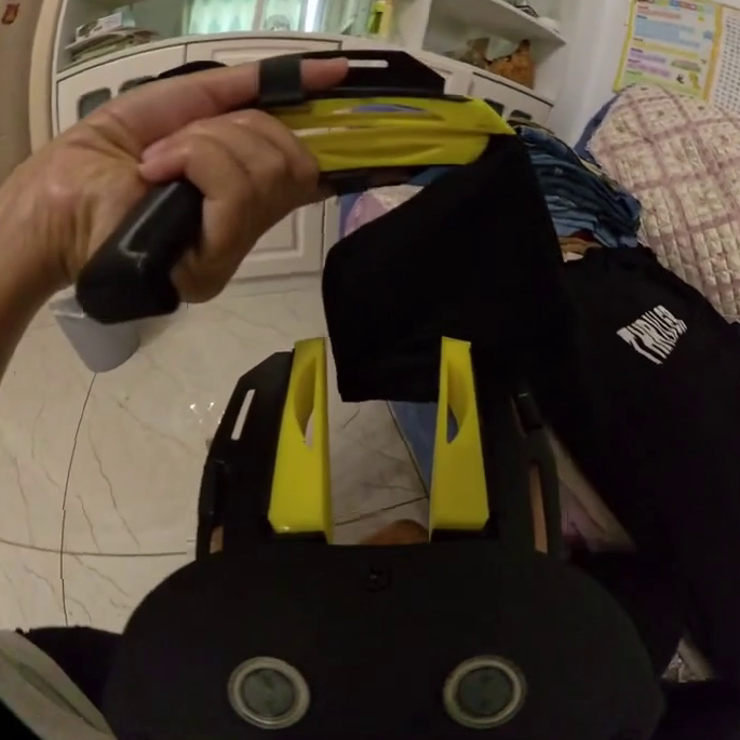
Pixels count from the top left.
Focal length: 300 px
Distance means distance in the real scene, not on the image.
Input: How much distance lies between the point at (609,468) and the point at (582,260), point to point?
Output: 0.70 metres
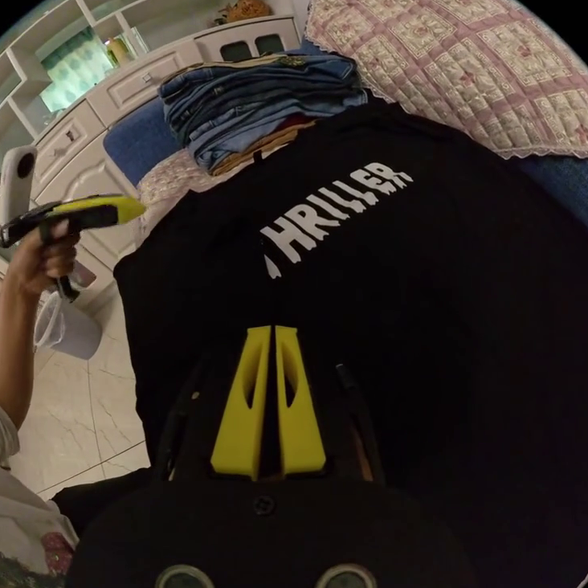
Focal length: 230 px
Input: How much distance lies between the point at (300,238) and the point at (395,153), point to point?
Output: 0.35 metres
